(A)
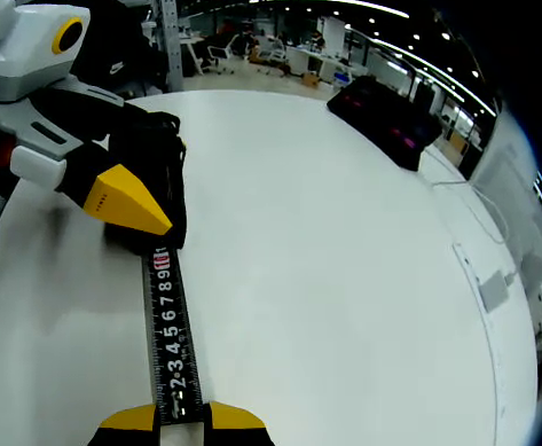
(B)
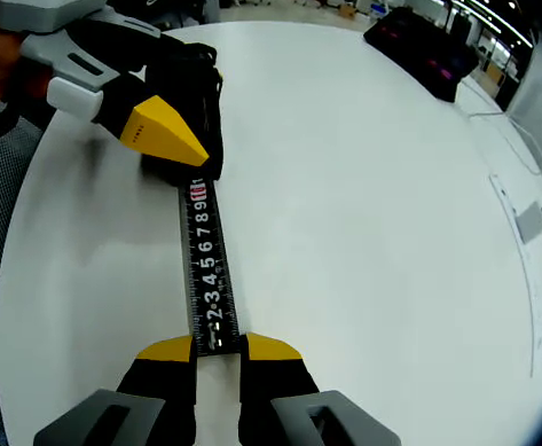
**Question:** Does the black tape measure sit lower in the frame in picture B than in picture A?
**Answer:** no

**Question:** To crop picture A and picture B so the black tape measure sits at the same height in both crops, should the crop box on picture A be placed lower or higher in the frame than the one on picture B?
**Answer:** lower

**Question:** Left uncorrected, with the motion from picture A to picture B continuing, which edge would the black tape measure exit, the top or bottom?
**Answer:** top

